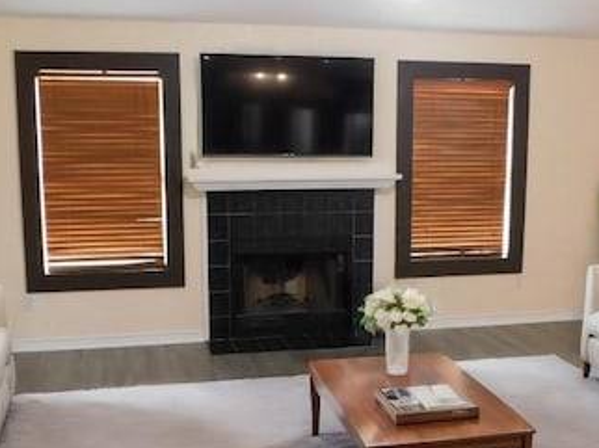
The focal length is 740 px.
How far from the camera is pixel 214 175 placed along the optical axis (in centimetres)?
524

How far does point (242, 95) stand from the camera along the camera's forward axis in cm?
528

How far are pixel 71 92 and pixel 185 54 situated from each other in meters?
0.81

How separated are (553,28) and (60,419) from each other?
436 cm

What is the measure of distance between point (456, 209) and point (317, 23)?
5.90 feet

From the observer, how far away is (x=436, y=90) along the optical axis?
5.69 metres

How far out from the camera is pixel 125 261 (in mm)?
5364

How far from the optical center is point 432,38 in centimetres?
559

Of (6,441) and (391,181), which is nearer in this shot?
(6,441)

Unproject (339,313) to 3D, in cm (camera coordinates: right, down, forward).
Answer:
(31, 68, 560)

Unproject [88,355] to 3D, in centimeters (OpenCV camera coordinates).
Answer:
(-147, 92, 518)

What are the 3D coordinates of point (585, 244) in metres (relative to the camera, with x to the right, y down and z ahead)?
(2.36, 0.17, 6.06)

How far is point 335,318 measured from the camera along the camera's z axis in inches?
220

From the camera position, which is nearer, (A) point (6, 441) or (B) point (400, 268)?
(A) point (6, 441)

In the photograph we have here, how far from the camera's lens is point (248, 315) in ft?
17.9

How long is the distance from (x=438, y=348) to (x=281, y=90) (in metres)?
2.19

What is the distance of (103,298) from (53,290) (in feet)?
1.13

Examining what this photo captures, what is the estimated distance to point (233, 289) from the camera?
542 centimetres

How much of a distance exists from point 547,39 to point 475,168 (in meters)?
1.13

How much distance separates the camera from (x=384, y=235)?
18.7ft

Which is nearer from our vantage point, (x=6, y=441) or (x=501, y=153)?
(x=6, y=441)
